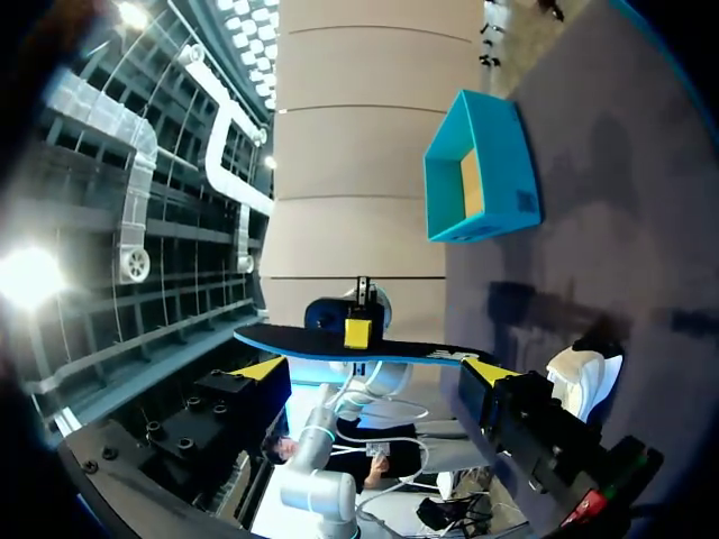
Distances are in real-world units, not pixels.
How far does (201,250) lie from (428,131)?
17.136ft

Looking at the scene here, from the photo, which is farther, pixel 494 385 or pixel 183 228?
pixel 183 228

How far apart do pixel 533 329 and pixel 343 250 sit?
4.865ft

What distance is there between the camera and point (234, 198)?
14.674ft

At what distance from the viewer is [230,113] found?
134.20 inches

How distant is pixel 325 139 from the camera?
5.491 feet

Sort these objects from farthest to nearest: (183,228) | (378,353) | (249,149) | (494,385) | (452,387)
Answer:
1. (249,149)
2. (183,228)
3. (452,387)
4. (378,353)
5. (494,385)

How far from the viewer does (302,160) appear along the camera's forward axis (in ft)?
5.674

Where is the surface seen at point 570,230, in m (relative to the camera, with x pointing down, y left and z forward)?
(-0.078, -0.333, 0.298)

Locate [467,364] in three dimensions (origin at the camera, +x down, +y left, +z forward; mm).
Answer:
(43, -45, 104)

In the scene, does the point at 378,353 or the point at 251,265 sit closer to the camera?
the point at 378,353

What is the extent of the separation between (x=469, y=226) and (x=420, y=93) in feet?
5.782

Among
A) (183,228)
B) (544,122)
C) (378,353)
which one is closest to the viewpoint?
(378,353)

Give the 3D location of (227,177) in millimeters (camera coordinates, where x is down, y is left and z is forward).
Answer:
(-2121, 3186, 4058)

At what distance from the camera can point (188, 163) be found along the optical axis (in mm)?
3043

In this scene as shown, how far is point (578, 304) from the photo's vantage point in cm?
28.2

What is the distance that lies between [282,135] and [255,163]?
4.866m

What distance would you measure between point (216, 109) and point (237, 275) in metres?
4.447

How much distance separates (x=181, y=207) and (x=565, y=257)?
5429 millimetres

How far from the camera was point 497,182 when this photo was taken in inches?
14.33

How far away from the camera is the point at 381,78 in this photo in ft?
4.627

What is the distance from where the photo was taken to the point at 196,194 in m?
3.806

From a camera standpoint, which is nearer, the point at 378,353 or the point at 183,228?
the point at 378,353
